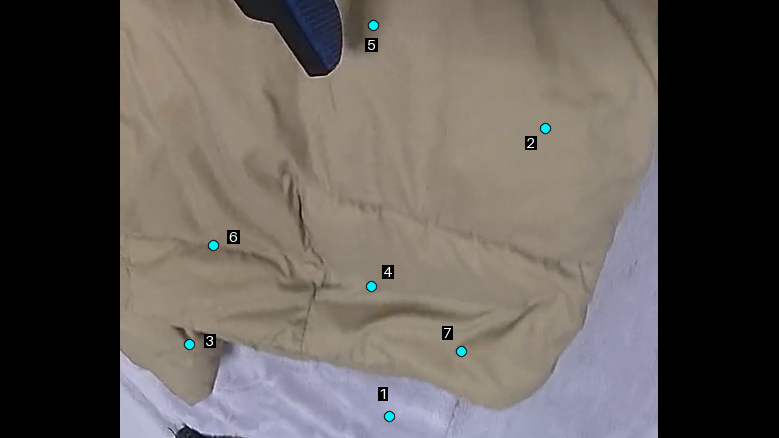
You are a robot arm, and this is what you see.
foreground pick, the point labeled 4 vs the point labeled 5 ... The point labeled 5
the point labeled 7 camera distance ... 20.0 cm
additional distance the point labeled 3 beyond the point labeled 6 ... 4.2 cm
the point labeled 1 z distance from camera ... 30.9 cm
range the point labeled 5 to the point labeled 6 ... 12.7 cm
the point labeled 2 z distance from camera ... 14.0 cm
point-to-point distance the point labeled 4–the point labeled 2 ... 9.8 cm
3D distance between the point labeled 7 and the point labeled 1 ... 13.4 cm
